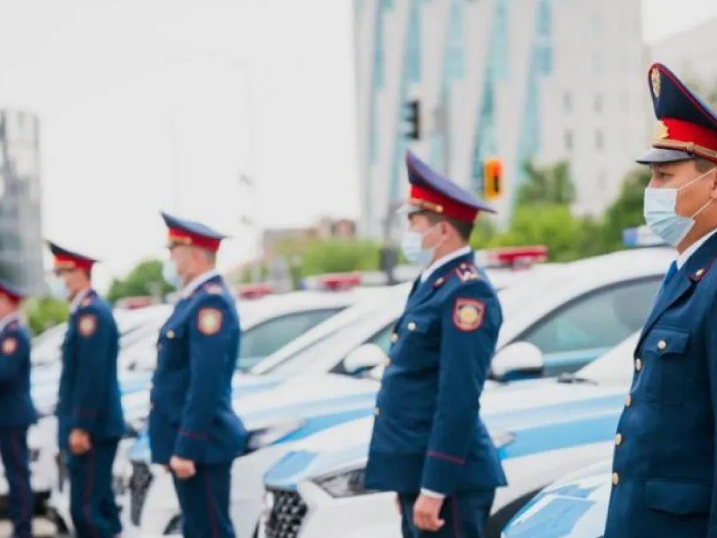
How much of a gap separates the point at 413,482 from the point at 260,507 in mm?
2612

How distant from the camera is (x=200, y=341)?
8881mm

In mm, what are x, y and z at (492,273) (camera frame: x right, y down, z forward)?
(722, 26, 10743)

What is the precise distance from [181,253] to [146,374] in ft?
17.9

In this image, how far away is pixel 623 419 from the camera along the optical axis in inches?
175

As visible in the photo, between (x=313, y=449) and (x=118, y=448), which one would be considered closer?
(x=313, y=449)

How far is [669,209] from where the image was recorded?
4.39 meters

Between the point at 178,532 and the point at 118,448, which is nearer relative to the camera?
the point at 178,532

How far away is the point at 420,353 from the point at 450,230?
461mm

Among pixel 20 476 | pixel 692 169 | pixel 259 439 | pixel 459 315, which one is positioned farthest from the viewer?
pixel 20 476

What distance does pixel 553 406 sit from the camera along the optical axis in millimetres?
7356

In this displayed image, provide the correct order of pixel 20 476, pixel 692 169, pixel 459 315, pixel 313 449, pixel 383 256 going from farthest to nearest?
1. pixel 383 256
2. pixel 20 476
3. pixel 313 449
4. pixel 459 315
5. pixel 692 169

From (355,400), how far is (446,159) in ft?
53.7

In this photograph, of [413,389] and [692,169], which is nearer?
[692,169]

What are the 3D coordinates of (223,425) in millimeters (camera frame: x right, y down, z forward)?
(-597, 693, 8832)

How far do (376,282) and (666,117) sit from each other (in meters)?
10.7

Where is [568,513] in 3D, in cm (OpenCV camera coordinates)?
(53, 61, 497)

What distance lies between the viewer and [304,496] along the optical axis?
769cm

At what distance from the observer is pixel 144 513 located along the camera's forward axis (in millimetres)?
9968

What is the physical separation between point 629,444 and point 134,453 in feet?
20.6

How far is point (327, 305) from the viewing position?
44.0 feet

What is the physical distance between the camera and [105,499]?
1121 cm

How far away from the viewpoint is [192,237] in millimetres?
9189
